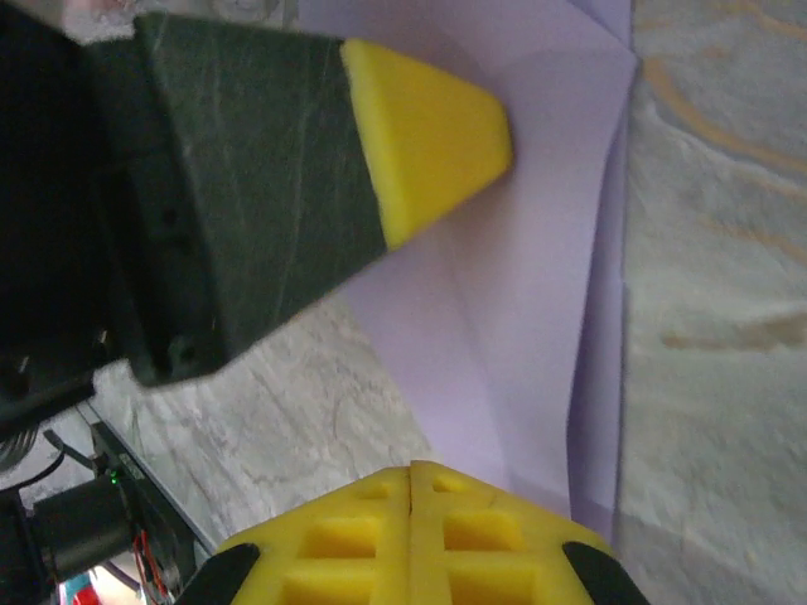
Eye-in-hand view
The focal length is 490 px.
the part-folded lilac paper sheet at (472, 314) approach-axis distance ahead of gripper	4.1 cm.
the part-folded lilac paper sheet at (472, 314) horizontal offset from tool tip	Right: 1.6 cm.
